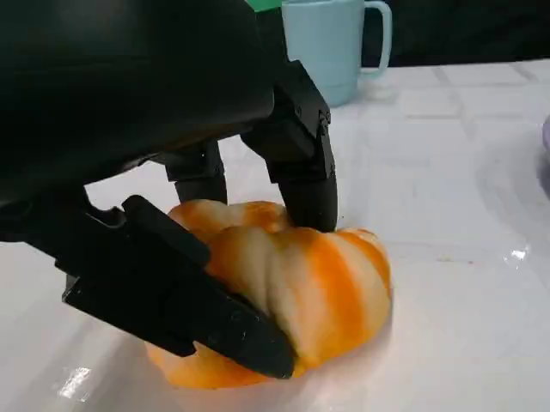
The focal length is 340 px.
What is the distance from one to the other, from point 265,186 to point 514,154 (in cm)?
17.2

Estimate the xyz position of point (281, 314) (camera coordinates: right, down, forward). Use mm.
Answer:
(1, 34, 106)

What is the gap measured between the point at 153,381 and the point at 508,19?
2.338 ft

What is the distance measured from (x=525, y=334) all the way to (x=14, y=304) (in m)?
0.236

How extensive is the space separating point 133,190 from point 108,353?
0.447ft

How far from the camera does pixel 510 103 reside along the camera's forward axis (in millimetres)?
300

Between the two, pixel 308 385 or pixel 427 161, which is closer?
pixel 308 385

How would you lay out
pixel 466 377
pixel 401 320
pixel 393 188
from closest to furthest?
pixel 466 377
pixel 401 320
pixel 393 188

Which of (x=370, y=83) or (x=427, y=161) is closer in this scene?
(x=427, y=161)

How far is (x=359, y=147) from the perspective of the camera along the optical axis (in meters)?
0.265

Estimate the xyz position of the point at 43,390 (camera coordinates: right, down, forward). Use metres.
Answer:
(-0.094, 0.073, 0.133)

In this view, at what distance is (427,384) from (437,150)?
0.582 ft

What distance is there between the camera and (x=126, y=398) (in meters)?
0.127

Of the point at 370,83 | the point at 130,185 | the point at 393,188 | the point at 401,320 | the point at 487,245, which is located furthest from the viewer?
the point at 370,83

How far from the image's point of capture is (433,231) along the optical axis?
0.590 ft

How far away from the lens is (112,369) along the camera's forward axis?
0.451ft

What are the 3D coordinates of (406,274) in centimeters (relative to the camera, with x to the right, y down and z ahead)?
(6.0, 3.2, 15.9)

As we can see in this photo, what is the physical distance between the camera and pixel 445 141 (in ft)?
0.846

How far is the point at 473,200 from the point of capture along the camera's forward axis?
19.5 cm

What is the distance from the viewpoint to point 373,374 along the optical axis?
12.4cm

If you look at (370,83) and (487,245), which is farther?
(370,83)

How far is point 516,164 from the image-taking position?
22.1 centimetres

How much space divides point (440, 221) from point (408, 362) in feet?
0.285
